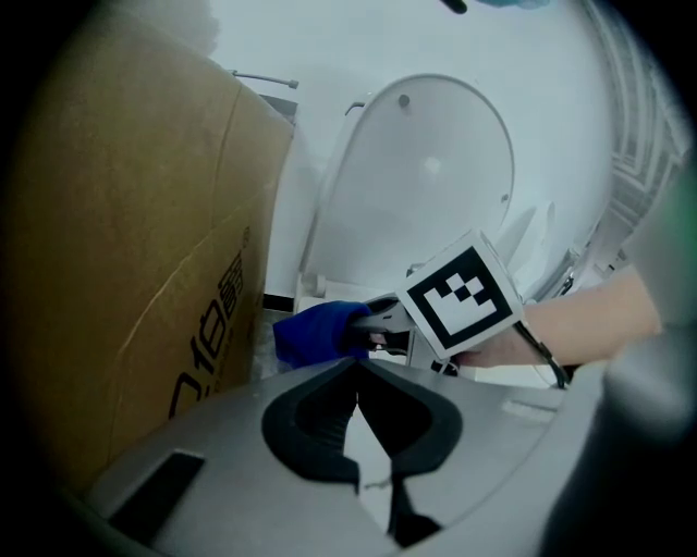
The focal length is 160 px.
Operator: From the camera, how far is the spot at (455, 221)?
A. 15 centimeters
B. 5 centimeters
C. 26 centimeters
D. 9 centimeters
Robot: C
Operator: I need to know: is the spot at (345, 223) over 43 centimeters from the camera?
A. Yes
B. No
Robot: B
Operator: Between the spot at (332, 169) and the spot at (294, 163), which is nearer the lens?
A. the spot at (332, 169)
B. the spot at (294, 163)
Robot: A
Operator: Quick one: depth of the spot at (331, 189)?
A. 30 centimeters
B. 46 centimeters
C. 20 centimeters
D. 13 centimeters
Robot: C
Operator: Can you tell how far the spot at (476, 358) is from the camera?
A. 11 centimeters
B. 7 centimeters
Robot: A
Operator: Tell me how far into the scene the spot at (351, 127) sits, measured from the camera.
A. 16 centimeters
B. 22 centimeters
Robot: A
